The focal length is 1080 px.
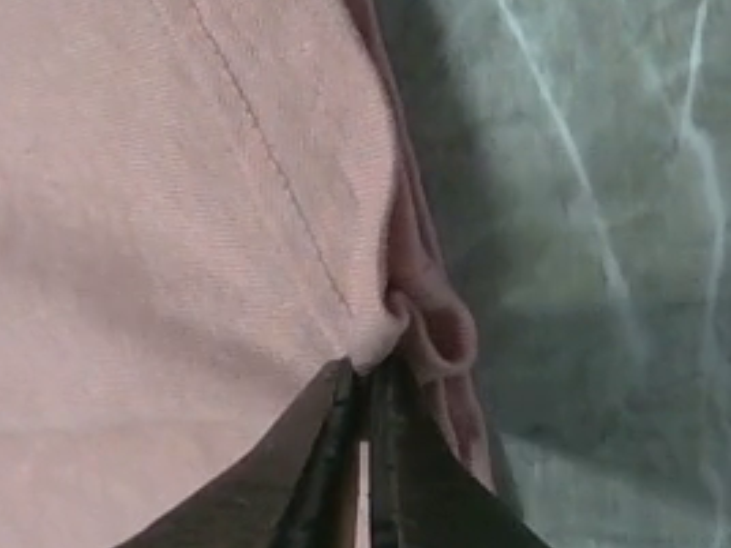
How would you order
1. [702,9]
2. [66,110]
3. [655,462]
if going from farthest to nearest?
[66,110]
[655,462]
[702,9]

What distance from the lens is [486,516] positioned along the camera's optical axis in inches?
3.59

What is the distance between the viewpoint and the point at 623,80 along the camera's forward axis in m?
0.12

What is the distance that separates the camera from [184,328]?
164 mm

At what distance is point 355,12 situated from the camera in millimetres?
130

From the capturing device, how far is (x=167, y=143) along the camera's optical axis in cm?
15.1

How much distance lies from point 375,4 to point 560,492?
0.07 m

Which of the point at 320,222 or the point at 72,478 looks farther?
the point at 72,478

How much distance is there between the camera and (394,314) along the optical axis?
0.14m

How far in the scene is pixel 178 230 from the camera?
0.512 ft

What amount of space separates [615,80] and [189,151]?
6.0 centimetres

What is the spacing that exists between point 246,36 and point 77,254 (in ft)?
0.18

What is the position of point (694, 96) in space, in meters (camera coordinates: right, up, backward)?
(0.036, 0.019, -0.116)

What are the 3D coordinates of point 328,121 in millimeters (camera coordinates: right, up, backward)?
(-5, 19, -134)

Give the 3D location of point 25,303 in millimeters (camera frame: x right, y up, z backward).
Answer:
(-57, -5, -182)

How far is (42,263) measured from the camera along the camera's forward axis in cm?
17.6

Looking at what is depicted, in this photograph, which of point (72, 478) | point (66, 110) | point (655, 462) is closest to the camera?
point (655, 462)

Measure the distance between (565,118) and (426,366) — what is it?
0.04 metres

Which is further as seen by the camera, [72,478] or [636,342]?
[72,478]

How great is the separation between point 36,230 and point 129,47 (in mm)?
41

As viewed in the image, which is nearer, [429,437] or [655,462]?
[429,437]

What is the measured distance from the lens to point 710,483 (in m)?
0.13

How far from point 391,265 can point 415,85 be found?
0.075ft
